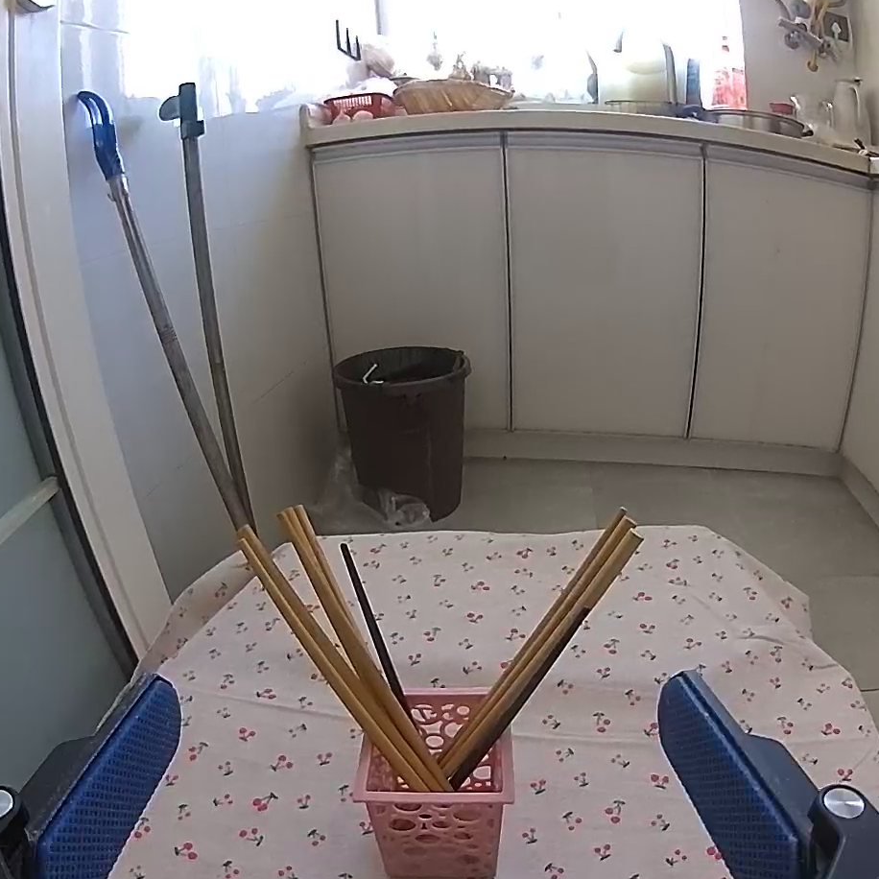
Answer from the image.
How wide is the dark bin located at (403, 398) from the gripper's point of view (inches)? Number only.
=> 8.6
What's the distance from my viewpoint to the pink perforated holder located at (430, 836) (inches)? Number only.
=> 11.0
